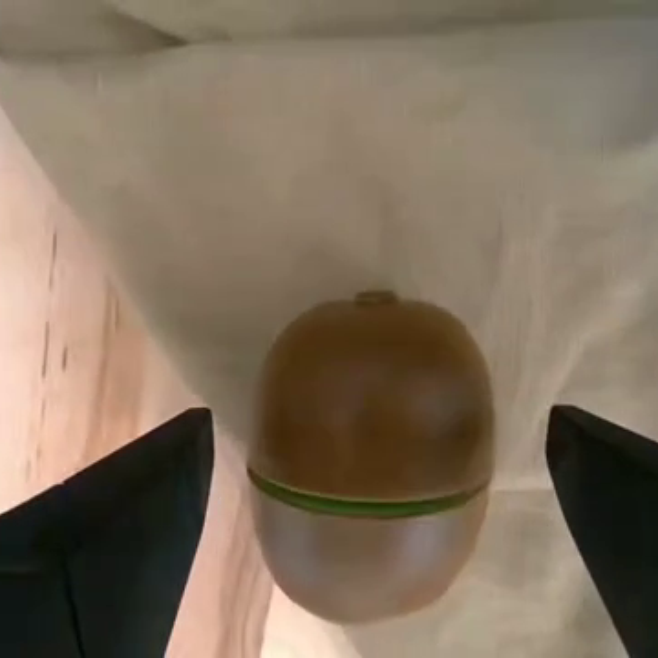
### How far in the gripper's pointing direction does the tan cloth @ (578, 176) lie beyond the fingertips? In inches, please.
1.0 in

### I want to know the distance between the gripper fingertips and the brown kiwi. In inches, please.
0.3 in

### How far left or right should I steer the arm to line up with the tan cloth @ (578, 176)? In inches, please.
Right 1.5 in

### How far should the fingers shift up or down, in the wrist frame, to be in line with the tan cloth @ (578, 176)? In inches, please.
Up 1.7 in

